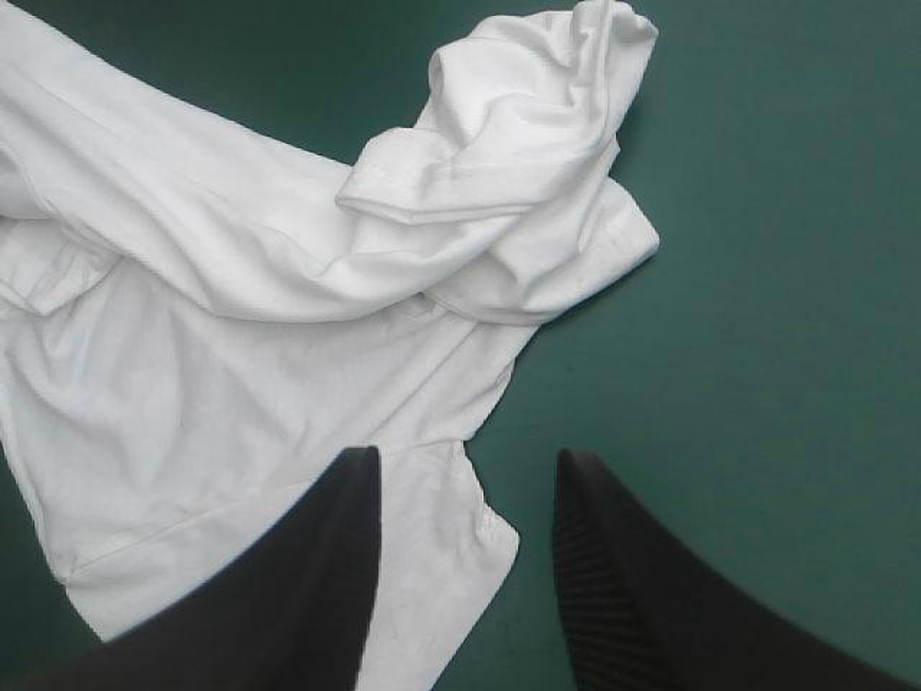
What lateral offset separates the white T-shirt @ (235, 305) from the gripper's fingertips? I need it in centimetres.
From here, 13.4 centimetres left.
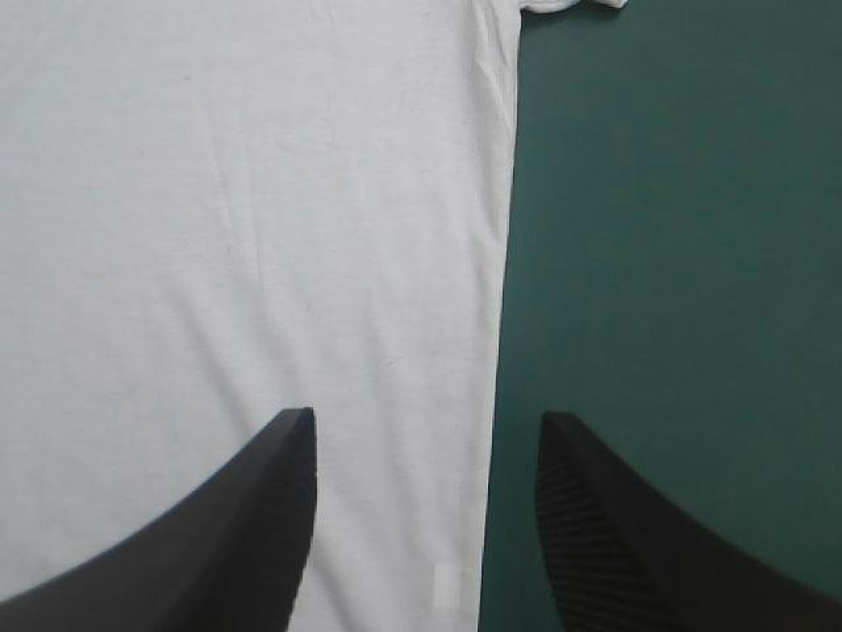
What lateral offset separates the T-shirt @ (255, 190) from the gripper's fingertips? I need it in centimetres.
From here, 9.5 centimetres left.
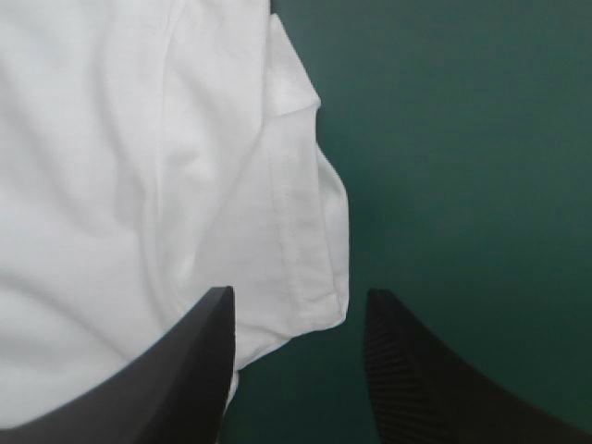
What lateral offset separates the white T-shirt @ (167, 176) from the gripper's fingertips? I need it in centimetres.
From here, 6.6 centimetres left.
